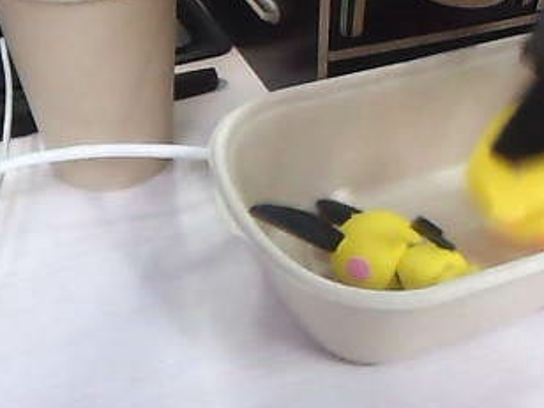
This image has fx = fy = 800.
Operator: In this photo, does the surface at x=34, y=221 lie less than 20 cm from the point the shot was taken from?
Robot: No
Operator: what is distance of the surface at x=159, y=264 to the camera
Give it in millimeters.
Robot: 292
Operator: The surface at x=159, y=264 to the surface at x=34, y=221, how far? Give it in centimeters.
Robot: 5.6
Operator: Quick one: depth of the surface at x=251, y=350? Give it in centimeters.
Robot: 26.1
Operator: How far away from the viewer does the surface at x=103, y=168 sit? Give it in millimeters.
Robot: 314
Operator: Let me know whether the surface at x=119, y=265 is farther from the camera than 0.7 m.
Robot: No
